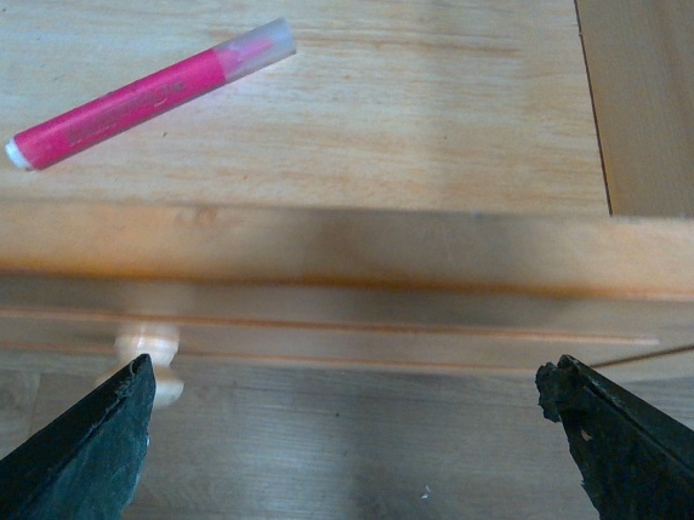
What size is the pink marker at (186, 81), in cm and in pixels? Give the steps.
Actual span: about 12.9 cm
Edges: (11, 159), (290, 35)
Apparent span = sqrt((290 - 11)^2 + (159 - 35)^2) = 305 px
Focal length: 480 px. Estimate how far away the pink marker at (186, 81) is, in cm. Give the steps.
Distance = focal length * actual span / apparent span = 480 * 12.9 / 305 = 20.3 cm
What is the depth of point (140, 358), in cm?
9.6
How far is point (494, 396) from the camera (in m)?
0.449
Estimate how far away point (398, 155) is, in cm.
20.1
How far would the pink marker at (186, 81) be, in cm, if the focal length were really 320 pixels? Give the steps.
Distance = focal length * actual span / apparent span = 320 * 12.9 / 305 = 13.5 cm
